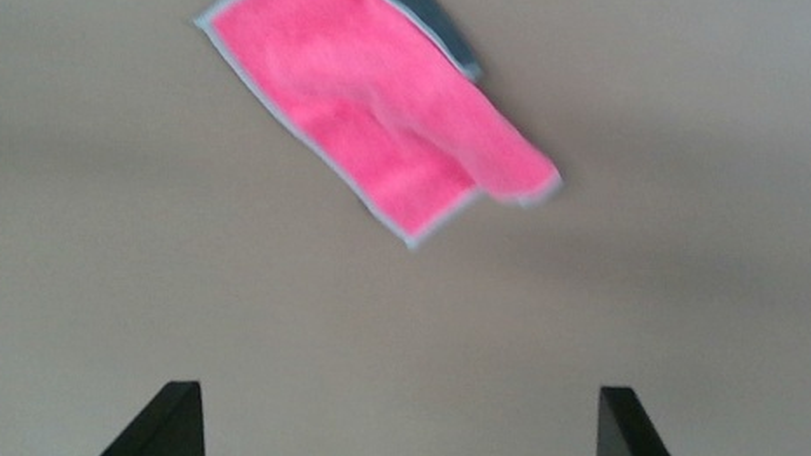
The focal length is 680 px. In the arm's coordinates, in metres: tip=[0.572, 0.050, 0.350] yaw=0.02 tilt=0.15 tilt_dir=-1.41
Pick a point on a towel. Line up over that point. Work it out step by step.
Towel: pixel (375, 103)
Where the gripper would land: (421, 117)
Offset right in the image ≈ -0.034 m
Offset up in the image ≈ 0.008 m
Image right, in the arm's axes = (cos(yaw), sin(yaw)) = (cos(0.02), sin(0.02)) = (1.000, 0.020)
Image up, in the arm's axes = (-sin(yaw), cos(yaw)) = (-0.020, 1.000)
Move = offset right × image right + offset up × image up = -0.034 × (1.000, 0.020) + 0.008 × (-0.020, 1.000) = (-0.034, 0.007) m
Goal = tip + move = (0.572, 0.050) + (-0.034, 0.007) = (0.538, 0.057) m
Distance to move = √((-0.034)² + 0.007²) = 0.035 m
Lined up to begin with (within 0.02 m)? 0.035 ≥ 0.02, so no
